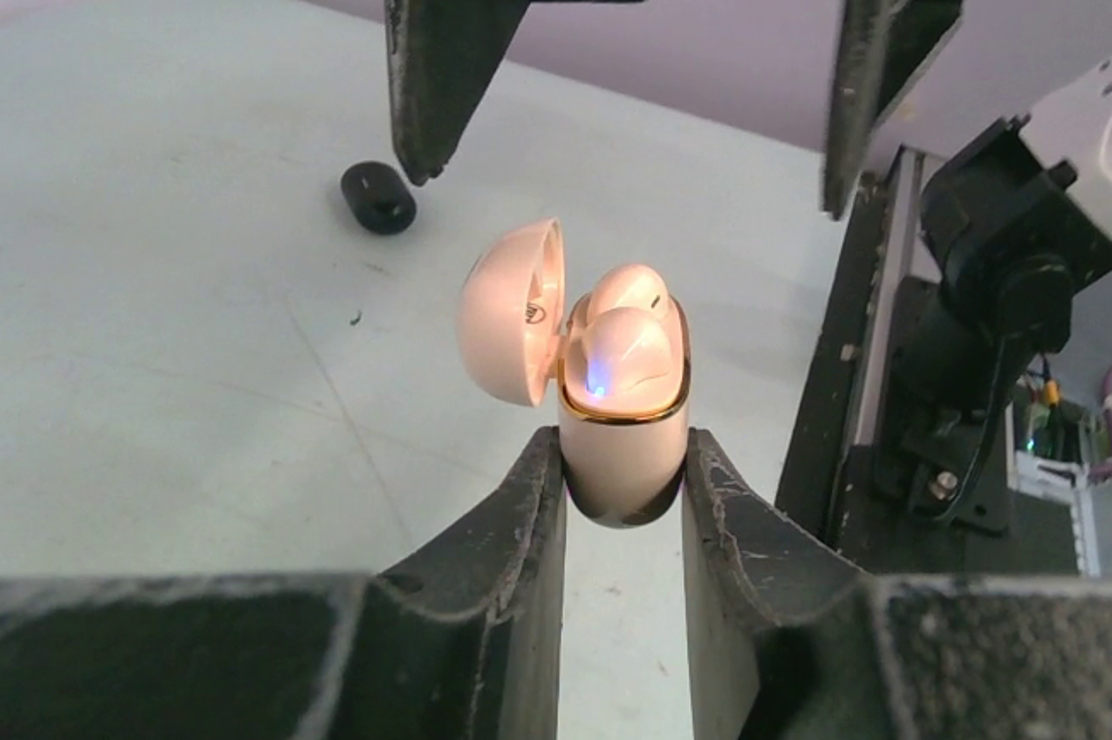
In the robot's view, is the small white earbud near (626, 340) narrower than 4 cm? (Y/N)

Y.

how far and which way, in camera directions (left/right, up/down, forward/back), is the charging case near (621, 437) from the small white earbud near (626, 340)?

Left 0.1 cm / down 1.5 cm / back 0.3 cm.

